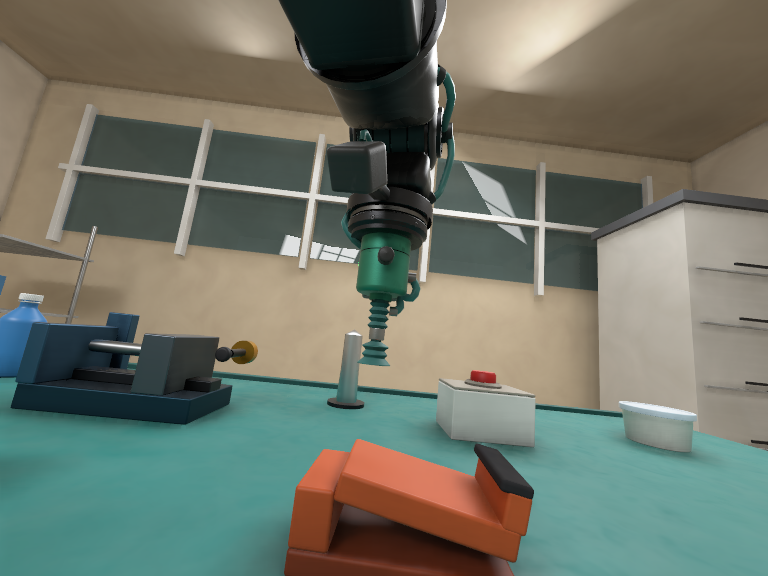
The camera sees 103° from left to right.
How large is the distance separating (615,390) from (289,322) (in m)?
2.558

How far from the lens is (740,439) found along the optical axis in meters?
1.666

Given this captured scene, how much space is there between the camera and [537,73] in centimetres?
225.6

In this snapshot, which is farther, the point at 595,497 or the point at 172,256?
the point at 172,256

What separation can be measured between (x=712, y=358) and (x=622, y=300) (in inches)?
24.46

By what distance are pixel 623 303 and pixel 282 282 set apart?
2672mm

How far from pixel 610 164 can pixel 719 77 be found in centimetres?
89.9

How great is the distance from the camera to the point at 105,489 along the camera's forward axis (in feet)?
0.659

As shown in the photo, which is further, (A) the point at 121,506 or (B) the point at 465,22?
(B) the point at 465,22

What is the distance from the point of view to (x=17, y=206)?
261.7 centimetres

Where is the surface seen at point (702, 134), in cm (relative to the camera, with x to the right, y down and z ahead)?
(277.9, -133.9, 266.5)

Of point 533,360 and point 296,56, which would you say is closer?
point 296,56

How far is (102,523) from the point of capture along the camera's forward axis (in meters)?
0.168

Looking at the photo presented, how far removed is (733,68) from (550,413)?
118.95 inches

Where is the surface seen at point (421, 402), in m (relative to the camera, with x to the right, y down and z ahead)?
(0.077, 0.234, 0.623)

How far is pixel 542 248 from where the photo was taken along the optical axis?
8.959ft

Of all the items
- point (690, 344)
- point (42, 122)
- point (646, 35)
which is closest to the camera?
point (690, 344)

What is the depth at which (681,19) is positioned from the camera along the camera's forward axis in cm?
181.4

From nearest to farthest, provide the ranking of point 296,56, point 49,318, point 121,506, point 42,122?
point 121,506 → point 296,56 → point 49,318 → point 42,122

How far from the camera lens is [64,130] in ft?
9.032

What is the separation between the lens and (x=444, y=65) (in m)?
2.271

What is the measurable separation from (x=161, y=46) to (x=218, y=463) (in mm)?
3317

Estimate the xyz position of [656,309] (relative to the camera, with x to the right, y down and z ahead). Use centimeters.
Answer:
(177.3, 14.0, 198.7)
